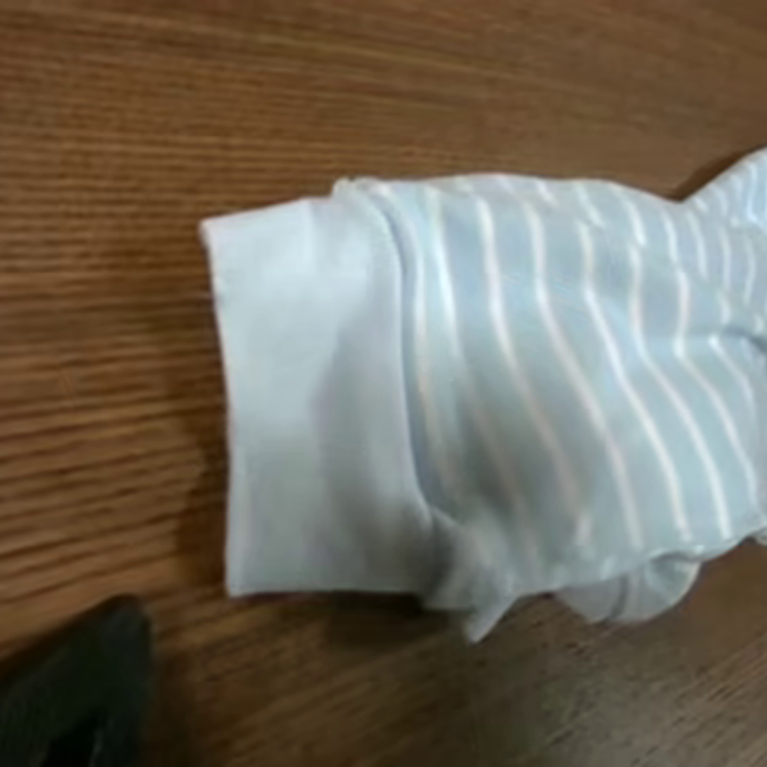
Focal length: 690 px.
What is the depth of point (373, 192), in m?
0.13
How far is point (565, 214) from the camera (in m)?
0.14
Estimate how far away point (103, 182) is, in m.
0.12
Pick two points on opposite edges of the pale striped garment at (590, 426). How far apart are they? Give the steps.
Actual size ≈ 9.3 cm
Edges: (566, 181), (609, 616)
Size in pixels = √((609 - 566)² + (616 - 181)²) = 437 px
